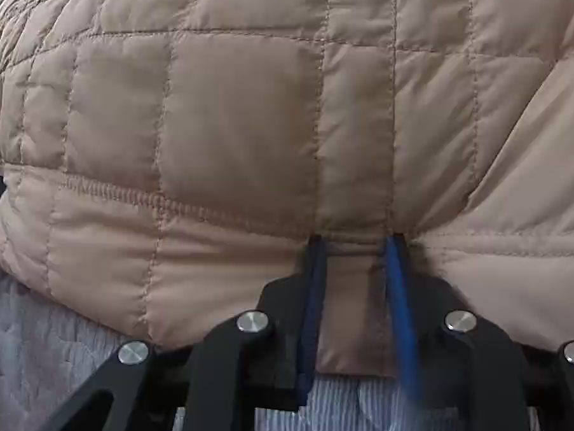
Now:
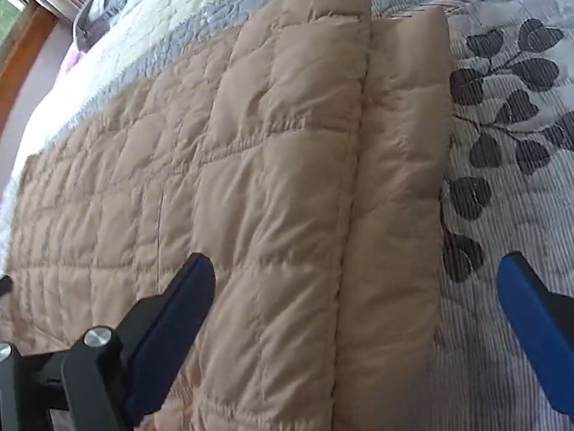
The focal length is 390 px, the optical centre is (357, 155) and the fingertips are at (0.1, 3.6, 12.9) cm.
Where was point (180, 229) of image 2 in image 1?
out of view
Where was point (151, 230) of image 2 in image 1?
out of view
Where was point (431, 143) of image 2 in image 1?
out of view
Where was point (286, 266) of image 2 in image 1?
out of view
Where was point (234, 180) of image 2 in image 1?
out of view
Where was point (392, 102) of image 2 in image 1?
out of view
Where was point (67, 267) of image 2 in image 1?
[106, 36]
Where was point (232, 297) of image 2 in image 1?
[571, 74]
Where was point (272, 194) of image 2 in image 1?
out of view
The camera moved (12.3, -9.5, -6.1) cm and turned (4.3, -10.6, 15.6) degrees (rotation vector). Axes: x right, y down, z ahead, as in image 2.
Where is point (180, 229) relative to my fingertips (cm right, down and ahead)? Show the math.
Match in image 1: out of view, so can't triangulate
Depth by eye ≈ 17.7 cm
Right of the camera ≈ -8.8 cm
Down from the camera ≈ 3.7 cm
Offset = (right, down, depth) − fingertips = (-8.8, 3.7, 17.7) − (0.1, 3.6, 12.9) = (-8.9, 0.1, 4.8) cm
Between the fingers? no
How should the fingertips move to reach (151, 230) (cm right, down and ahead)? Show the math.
Match in image 1: out of view, so can't triangulate
Depth by eye ≈ 18.9 cm
Right of the camera ≈ -11.3 cm
Down from the camera ≈ 4.1 cm
Offset = (right, down, depth) − fingertips = (-11.3, 4.1, 18.9) − (0.1, 3.6, 12.9) = (-11.4, 0.5, 6.0) cm
Between the fingers? no
